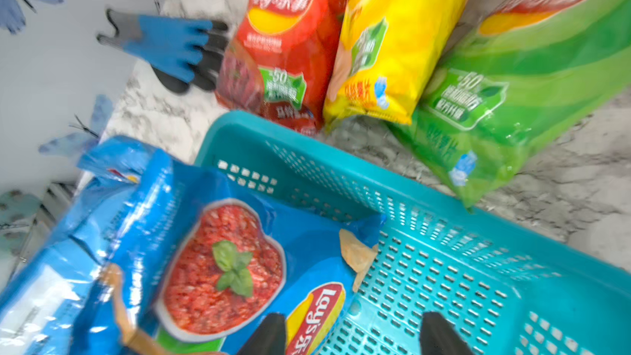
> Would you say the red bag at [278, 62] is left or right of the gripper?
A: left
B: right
A
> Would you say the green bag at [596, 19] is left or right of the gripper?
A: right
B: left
A
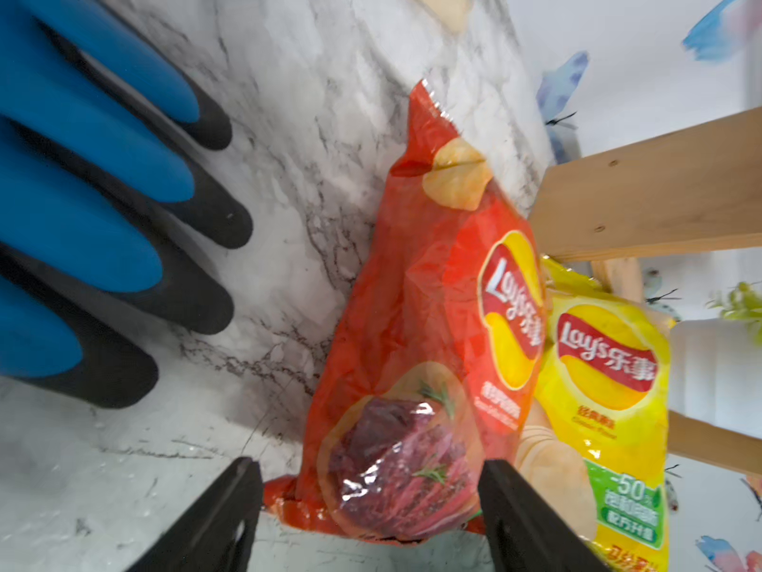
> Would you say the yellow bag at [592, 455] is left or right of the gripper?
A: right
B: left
A
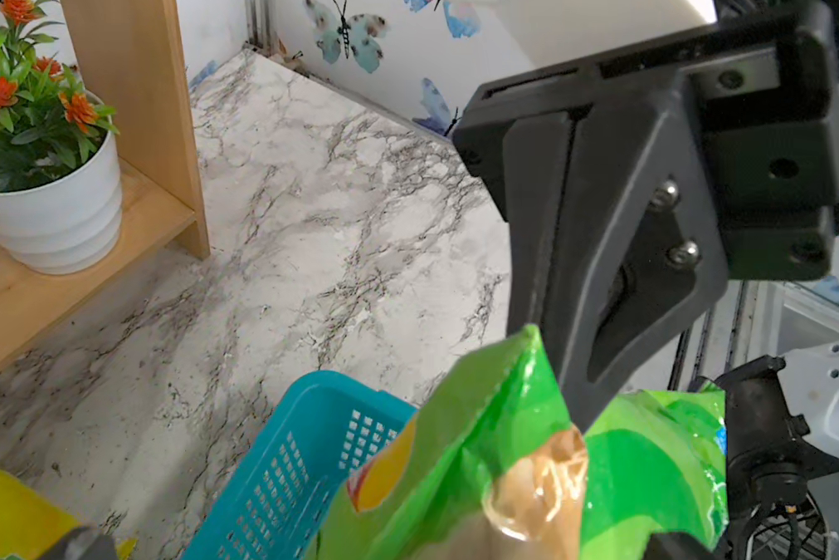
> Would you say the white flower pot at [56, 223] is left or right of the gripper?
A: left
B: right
A
